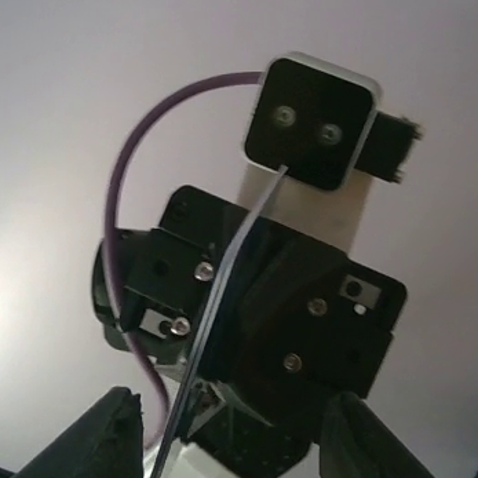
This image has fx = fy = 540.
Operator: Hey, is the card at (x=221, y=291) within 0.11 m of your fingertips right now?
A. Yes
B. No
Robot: A
